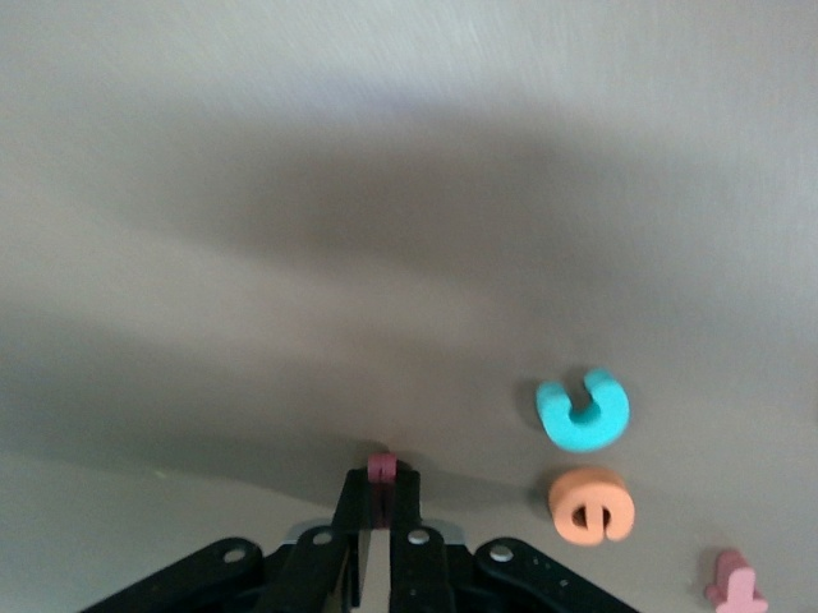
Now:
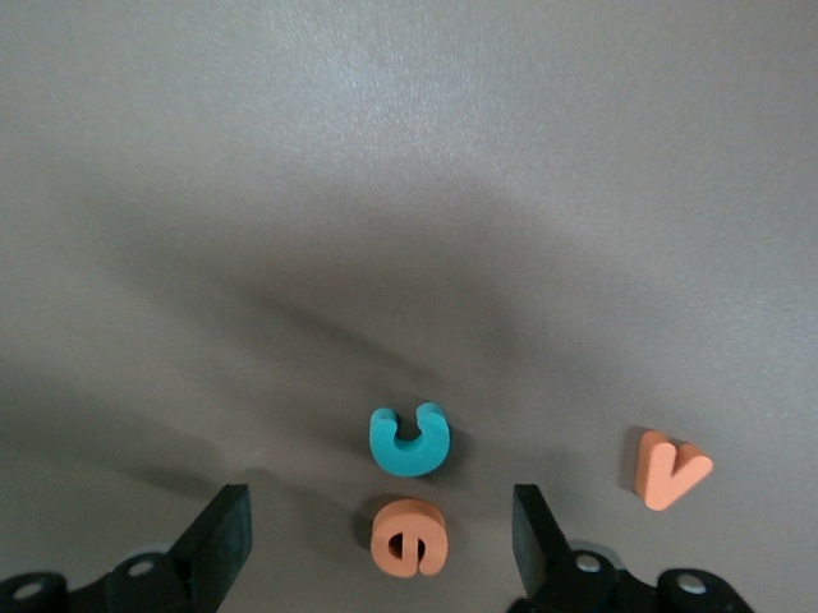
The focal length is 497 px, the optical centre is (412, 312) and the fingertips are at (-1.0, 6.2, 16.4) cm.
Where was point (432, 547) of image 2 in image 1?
[618, 513]
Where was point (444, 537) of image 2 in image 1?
[629, 502]
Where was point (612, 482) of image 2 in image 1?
[811, 424]
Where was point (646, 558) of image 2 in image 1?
out of view
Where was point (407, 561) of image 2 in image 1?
[592, 529]
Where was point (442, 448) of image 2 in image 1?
[622, 419]
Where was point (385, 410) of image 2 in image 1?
[551, 384]
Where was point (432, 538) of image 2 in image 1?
[617, 505]
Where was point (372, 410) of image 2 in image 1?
[535, 383]
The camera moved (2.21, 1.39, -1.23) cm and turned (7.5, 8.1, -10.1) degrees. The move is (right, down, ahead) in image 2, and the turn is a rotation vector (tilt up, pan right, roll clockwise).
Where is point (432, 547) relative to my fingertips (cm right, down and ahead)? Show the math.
Match in image 1: (618, 513)
Lens distortion: small
Without the rotation = (618, 513) rotated by (-7.5, -8.1, 10.1) degrees = (507, 611)
Parallax in x = 507 - 432 = 75 px
Pixels from centre = 507 - 412 = 95 px
Depth = (focal length * move right - pixels from centre * move ahead) / parallax = (497 * 2.21 - 95 * (-1.23)) / 75 = (1098.37 - (-116.85)) / 75 = 1215.22 / 75 = 16.2 cm
Right of the camera = (x - centre x) * depth / focal length = (432 - 412) * 16.2 / 497 = 0.7 cm
Down from the camera = (y - centre y) * depth / focal length = (547 - 312) * 16.2 / 497 = 7.7 cm
Offset = (right, down, depth) - fingertips = (0.7, 7.7, 16.2) - (-1.0, 6.2, 16.4) = (1.7, 1.5, -0.2) cm
If I closed now, would that point be between the fingertips? maybe
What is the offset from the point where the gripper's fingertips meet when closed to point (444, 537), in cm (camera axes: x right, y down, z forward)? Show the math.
Match in image 1: (629, 502)
Lens distortion: small
Without the rotation = (629, 502) rotated by (-7.5, -8.1, 10.1) degrees = (519, 600)
Parallax in x = 519 - 444 = 75 px
Pixels from centre = 519 - 412 = 107 px
Depth = (focal length * move right - pixels from centre * move ahead) / parallax = (497 * 2.21 - 107 * (-1.23)) / 75 = (1098.37 - (-131.61)) / 75 = 1229.98 / 75 = 16.4 cm
Right of the camera = (x - centre x) * depth / focal length = (444 - 412) * 16.4 / 497 = 1.1 cm
Down from the camera = (y - centre y) * depth / focal length = (537 - 312) * 16.4 / 497 = 7.4 cm
Offset = (right, down, depth) - fingertips = (1.1, 7.4, 16.4) - (-1.0, 6.2, 16.4) = (2.1, 1.2, 0.0) cm
If I closed now, would that point be between the fingertips? maybe
